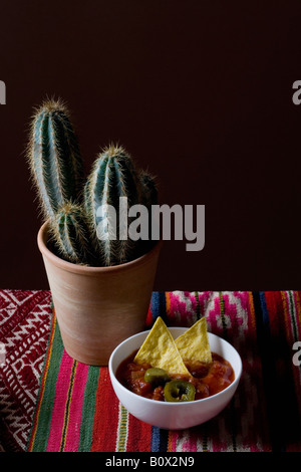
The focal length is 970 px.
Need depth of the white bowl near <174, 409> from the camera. 95.1 centimetres
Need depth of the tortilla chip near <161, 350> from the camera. 102.4 centimetres
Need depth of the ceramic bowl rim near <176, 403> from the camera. 94.7 centimetres
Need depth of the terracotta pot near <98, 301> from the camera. 104.7 centimetres
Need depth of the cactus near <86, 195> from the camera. 104.5 centimetres
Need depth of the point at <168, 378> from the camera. 99.5 centimetres
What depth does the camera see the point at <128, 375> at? 101.0 centimetres
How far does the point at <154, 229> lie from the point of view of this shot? 106.6 centimetres
